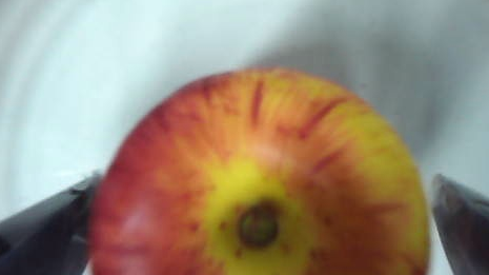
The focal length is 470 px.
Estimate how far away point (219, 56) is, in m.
0.146
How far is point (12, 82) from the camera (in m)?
0.137
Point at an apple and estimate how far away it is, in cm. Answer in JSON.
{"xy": [264, 193], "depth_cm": 8.5}
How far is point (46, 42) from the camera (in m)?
0.138
